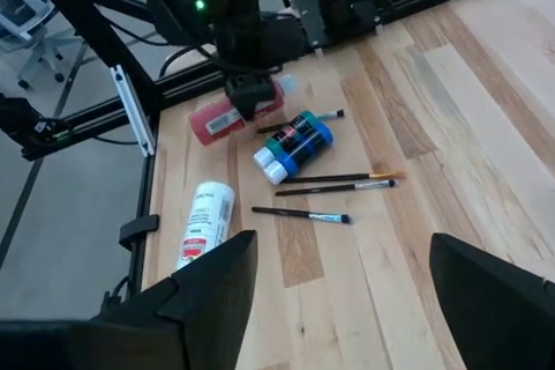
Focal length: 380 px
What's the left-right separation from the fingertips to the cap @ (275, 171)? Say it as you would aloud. left five centimetres
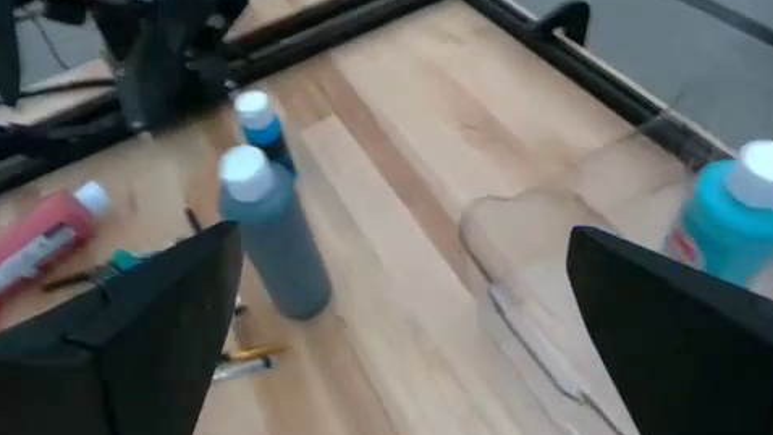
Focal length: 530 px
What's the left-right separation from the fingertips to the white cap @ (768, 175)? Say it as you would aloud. right eighteen centimetres
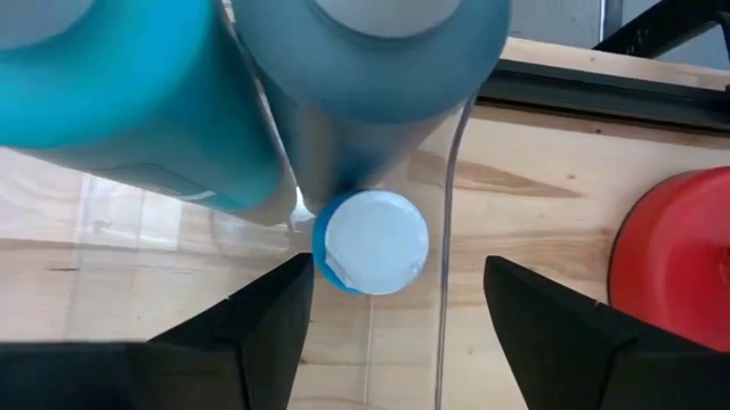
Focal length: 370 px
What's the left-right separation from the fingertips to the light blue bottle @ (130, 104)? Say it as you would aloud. left five centimetres
